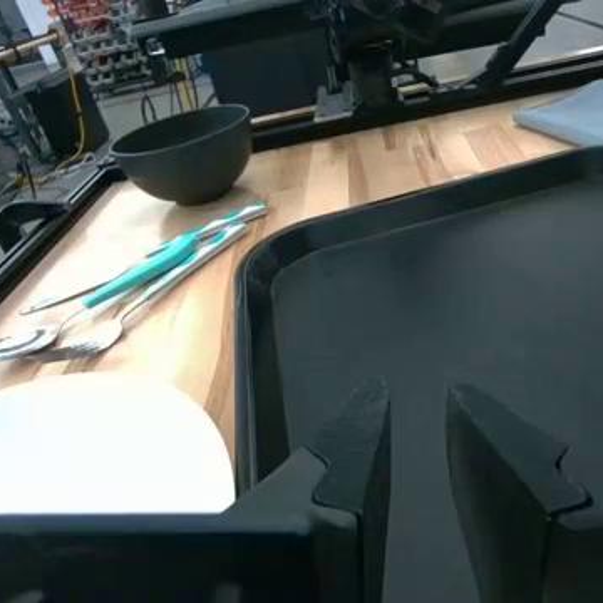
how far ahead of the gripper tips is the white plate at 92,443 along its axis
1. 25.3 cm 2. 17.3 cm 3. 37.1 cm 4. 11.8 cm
2
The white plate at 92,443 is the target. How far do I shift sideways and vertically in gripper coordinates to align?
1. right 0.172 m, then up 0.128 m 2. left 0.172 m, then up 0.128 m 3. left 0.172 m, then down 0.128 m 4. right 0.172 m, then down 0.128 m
3
